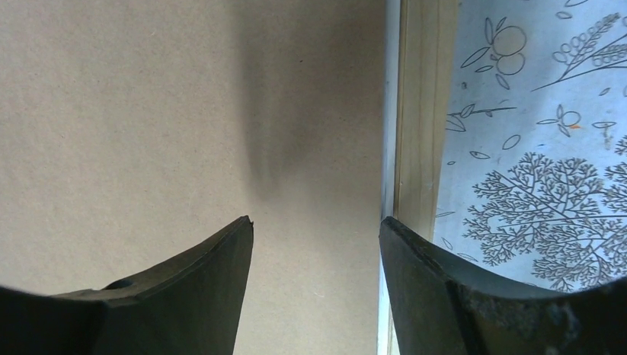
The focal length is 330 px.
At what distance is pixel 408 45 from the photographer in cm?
12.2

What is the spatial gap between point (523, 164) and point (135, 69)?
17.5 cm

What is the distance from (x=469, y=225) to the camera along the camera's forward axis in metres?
0.149

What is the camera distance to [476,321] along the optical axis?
57 millimetres

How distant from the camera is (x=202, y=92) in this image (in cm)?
15.5

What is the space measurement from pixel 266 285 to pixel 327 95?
0.420ft

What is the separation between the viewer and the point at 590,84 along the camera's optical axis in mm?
112

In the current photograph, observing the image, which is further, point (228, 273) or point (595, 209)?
point (595, 209)

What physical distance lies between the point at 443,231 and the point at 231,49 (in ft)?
0.412

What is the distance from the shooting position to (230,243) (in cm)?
11.2

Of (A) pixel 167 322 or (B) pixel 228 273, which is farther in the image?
(B) pixel 228 273

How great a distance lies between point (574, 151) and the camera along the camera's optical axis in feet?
0.401

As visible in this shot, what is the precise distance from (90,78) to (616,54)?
21.6 cm

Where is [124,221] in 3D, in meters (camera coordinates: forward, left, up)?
(0.207, 0.119, -0.028)

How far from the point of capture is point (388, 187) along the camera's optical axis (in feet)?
0.485

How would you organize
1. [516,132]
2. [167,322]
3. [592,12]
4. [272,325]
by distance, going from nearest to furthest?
[167,322] < [592,12] < [516,132] < [272,325]

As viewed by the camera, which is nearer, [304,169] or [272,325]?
[304,169]

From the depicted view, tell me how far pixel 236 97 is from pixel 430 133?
0.285 feet

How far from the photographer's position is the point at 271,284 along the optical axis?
0.673 feet

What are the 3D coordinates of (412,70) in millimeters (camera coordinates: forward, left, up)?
(125, -38, 41)

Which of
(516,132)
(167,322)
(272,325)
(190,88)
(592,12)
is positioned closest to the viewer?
(167,322)

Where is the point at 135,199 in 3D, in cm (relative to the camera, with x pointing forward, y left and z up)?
(19.7, 10.6, -1.3)

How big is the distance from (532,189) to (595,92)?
4.1cm
